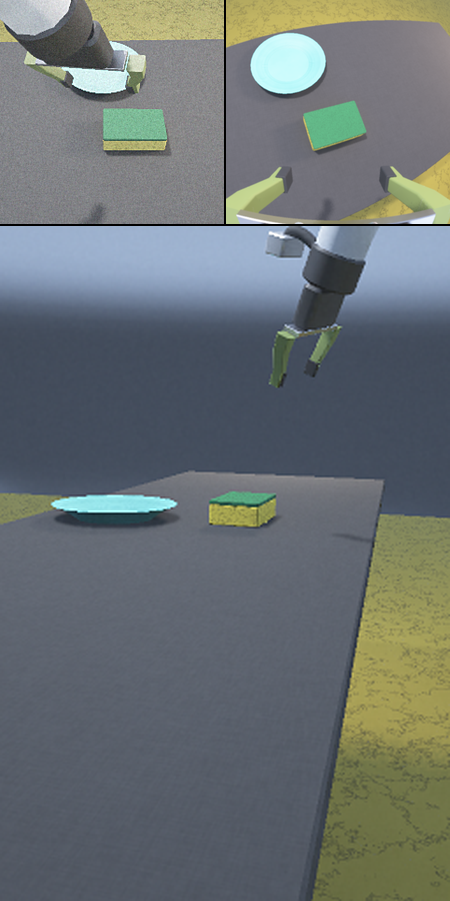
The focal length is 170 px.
camera range to the sponge seen at (334, 125) ... 32.9 cm
farther of point (301, 205) and the plate seen at (287, 63) ... the plate seen at (287, 63)
point (357, 145) camera distance ... 36.1 cm
est. distance point (357, 145) to the plate seen at (287, 63) ... 26.1 cm
distant one of point (337, 144), point (398, 88) ... point (398, 88)
sensor-to-point (294, 32) distance ... 43.4 cm
camera range to point (281, 37) ... 39.7 cm
